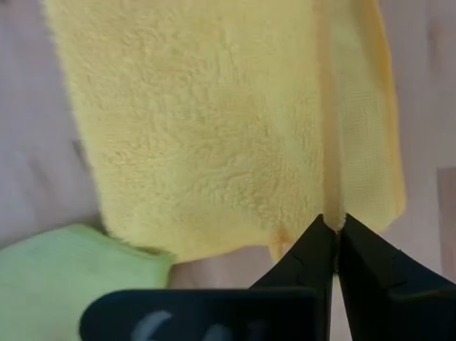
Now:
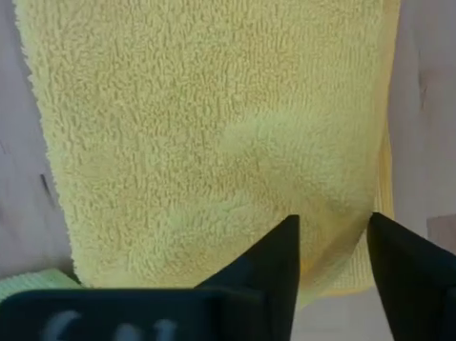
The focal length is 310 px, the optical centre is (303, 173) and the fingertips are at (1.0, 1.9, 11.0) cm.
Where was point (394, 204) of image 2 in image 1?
[402, 157]
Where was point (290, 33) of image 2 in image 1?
out of view
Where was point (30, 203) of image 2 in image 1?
[63, 165]
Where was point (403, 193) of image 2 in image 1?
[411, 145]
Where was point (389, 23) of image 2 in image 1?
out of view
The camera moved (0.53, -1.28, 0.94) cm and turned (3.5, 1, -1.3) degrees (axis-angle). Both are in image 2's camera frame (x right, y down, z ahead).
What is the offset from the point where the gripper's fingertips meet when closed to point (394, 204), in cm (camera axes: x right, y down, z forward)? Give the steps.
Match in image 1: (402, 157)
Lens distortion: small
Without the rotation = (402, 157) rotated by (-3.5, -1, 1.3) degrees = (396, 178)
Shift in y = 178 − 204 = -26 px
Pixels from centre = 178 − 173 = 5 px
Depth = (focal length × move down − pixels from centre × move ahead) / shift = (310 × (-1.28) − 5 × 0.94) / (-26) = (-396.8 − 4.7) / (-26) = -401.5 / (-26) = 15.4 cm
Right of the camera = (x − centre x) × depth / focal length = (394 − 303) × 15.4 / 310 = 4.5 cm
Down from the camera = (y − centre y) × depth / focal length = (204 − 173) × 15.4 / 310 = 1.5 cm
Offset = (right, down, depth) − fingertips = (4.5, 1.5, 15.4) − (1.0, 1.9, 11.0) = (3.5, -0.4, 4.4) cm
Between the fingers? no
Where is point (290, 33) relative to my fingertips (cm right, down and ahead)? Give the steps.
Match in image 1: out of view, so can't triangulate
Depth ≈ 12.3 cm
Right of the camera = (x − centre x) × depth / focal length = (290 − 303) × 12.3 / 310 = -0.5 cm
Down from the camera = (y − centre y) × depth / focal length = (33 − 173) × 12.3 / 310 = -5.6 cm
Offset = (right, down, depth) − fingertips = (-0.5, -5.6, 12.3) − (1.0, 1.9, 11.0) = (-1.5, -7.5, 1.3) cm
Between the fingers? no
